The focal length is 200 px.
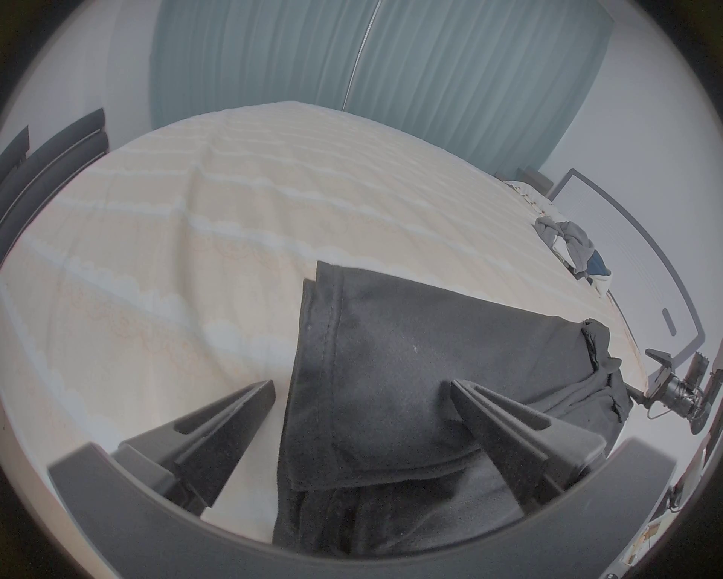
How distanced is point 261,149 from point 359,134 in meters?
0.35

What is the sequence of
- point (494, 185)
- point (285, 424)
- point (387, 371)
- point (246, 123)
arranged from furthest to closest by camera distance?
point (494, 185)
point (246, 123)
point (387, 371)
point (285, 424)

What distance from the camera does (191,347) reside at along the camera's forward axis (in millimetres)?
75

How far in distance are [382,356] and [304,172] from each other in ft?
0.73

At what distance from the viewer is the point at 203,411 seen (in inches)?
2.09

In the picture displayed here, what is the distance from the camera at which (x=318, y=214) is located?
168 mm

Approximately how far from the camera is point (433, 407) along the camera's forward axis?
95mm

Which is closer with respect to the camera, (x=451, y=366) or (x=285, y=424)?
(x=285, y=424)

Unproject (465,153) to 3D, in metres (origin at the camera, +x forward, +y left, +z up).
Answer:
(1.210, -0.811, 1.049)

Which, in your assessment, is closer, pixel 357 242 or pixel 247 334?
pixel 247 334

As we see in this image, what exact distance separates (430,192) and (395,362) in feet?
1.00

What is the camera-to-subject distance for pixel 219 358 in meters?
0.08

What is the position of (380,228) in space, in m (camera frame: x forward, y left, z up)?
(0.183, -0.019, 0.058)

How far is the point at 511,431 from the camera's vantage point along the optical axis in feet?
0.15

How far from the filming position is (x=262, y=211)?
148mm

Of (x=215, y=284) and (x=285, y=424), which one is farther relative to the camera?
(x=215, y=284)

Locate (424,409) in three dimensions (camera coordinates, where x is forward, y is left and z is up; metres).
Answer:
(0.093, -0.035, -0.065)

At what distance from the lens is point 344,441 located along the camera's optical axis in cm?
7.4

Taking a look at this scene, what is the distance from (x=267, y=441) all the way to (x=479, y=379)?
131mm

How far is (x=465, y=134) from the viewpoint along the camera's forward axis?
3.557 ft

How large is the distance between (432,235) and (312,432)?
0.690ft

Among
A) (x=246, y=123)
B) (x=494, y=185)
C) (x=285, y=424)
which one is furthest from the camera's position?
(x=494, y=185)
